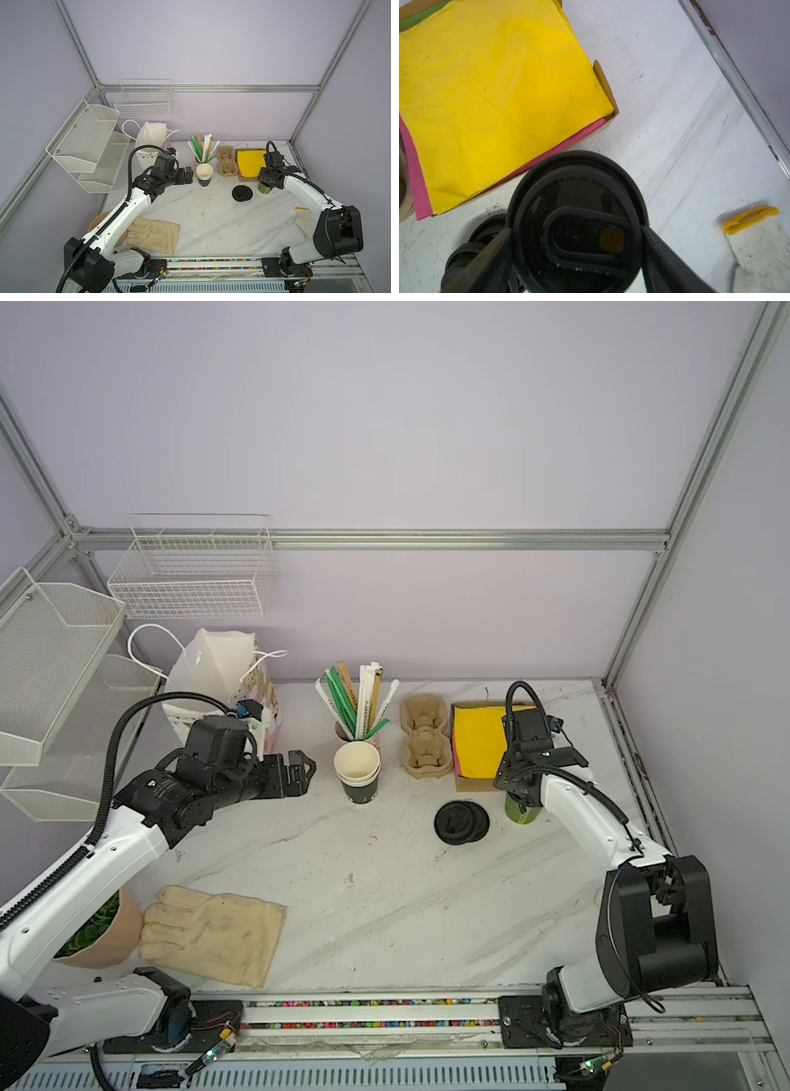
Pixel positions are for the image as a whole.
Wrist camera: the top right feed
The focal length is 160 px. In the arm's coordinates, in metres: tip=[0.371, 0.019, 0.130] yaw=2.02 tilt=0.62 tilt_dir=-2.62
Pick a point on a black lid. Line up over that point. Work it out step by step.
Black lid: at (577, 228)
Going straight down, the gripper lands at: (575, 237)
Offset right in the image ≈ 0.002 m
Offset up in the image ≈ 0.006 m
Image right, in the arm's axes = (cos(yaw), sin(yaw)) = (cos(2.02), sin(2.02)) = (-0.434, 0.901)
Image up, in the arm's axes = (-sin(yaw), cos(yaw)) = (-0.901, -0.434)
Move = offset right × image right + offset up × image up = 0.002 × (-0.434, 0.901) + 0.006 × (-0.901, -0.434) = (-0.006, -0.001) m
Target = tip + move = (0.371, 0.019) + (-0.006, -0.001) = (0.365, 0.018) m
Length of the move = √((-0.006)² + (-0.001)²) = 0.006 m
Lined up already (within 0.02 m)? 0.006 < 0.02, so yes
